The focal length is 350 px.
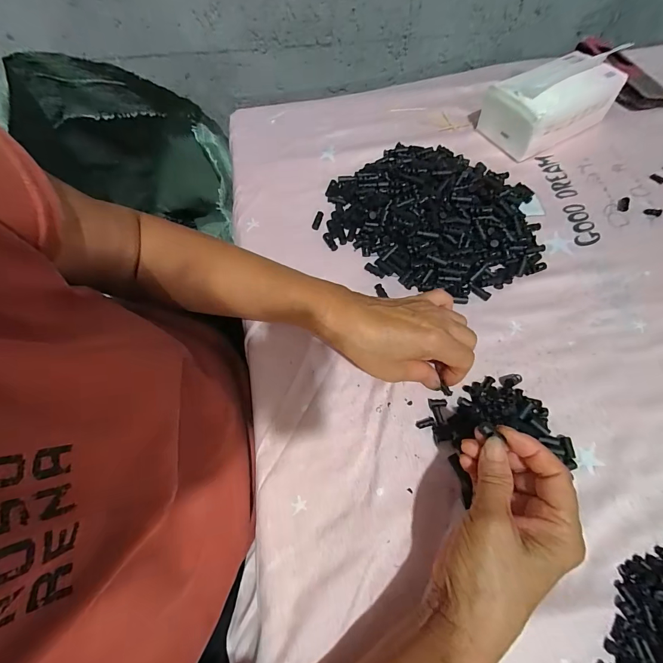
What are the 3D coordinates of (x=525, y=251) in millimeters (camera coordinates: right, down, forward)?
(222, -91, 400)

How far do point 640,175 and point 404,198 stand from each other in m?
0.323

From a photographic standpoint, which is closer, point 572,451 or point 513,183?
point 572,451

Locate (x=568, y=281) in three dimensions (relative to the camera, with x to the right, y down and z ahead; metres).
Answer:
(0.267, -0.056, 0.393)

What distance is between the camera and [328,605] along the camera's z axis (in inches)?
10.48

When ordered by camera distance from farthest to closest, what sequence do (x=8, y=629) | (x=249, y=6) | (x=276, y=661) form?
1. (x=249, y=6)
2. (x=276, y=661)
3. (x=8, y=629)

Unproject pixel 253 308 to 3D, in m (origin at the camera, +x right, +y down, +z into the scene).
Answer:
(-0.070, -0.021, 0.315)

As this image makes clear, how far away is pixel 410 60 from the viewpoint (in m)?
0.769

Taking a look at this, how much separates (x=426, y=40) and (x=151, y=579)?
3.225ft

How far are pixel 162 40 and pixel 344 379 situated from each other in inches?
30.90

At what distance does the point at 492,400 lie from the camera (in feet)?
1.090

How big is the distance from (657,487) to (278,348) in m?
0.359

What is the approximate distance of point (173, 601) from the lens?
0.750 feet

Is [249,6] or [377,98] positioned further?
[249,6]

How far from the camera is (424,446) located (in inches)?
12.62

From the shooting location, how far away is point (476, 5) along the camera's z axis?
2.279 ft

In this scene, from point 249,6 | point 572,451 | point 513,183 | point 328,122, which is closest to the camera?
point 572,451

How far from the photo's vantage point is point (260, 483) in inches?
12.08

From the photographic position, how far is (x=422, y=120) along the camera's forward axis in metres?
0.516

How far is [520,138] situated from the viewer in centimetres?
45.5

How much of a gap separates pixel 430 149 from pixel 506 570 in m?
0.470

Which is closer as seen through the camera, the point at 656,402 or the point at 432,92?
the point at 656,402

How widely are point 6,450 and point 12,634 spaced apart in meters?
0.079
